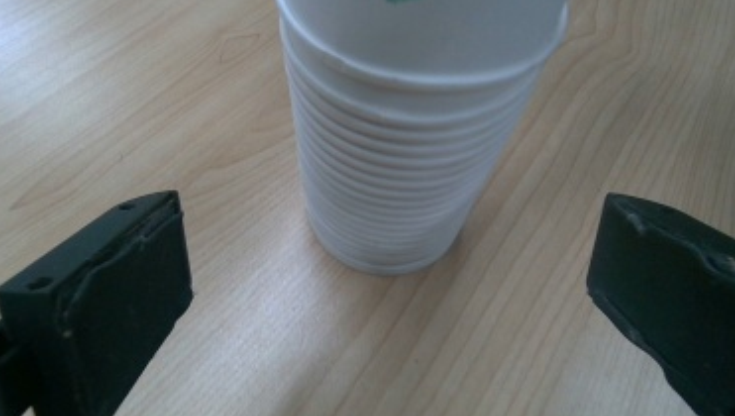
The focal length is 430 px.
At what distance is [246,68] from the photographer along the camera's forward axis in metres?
0.24

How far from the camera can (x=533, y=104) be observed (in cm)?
24.0

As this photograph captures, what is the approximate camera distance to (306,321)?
0.564ft

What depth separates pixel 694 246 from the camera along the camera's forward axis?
63mm

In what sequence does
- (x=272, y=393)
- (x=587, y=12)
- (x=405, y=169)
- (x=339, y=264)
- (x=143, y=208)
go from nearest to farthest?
(x=143, y=208) < (x=405, y=169) < (x=272, y=393) < (x=339, y=264) < (x=587, y=12)

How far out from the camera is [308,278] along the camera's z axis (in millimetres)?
181

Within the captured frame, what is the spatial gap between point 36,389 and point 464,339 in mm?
144

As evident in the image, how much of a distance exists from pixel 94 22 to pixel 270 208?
17.1 cm

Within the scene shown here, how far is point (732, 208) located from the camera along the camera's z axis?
0.21 m

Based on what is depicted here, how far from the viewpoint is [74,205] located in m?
0.19

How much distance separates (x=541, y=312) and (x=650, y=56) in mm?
192

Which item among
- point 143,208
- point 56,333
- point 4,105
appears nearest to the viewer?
point 56,333

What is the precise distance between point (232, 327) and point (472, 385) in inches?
3.78

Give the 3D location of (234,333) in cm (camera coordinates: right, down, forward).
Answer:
(-5.2, 5.0, 16.8)

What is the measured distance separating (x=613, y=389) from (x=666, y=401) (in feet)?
0.07

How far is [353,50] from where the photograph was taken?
0.09 metres

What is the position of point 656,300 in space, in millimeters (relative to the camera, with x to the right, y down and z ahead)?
(45, 15, 67)

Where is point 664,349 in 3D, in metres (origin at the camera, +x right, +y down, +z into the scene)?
(0.046, 0.022, 0.066)

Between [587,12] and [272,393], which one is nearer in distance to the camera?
[272,393]

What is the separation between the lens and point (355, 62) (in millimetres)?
94

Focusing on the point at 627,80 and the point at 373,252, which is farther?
the point at 627,80

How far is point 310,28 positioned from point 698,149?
0.23 m

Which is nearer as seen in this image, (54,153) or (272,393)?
(272,393)
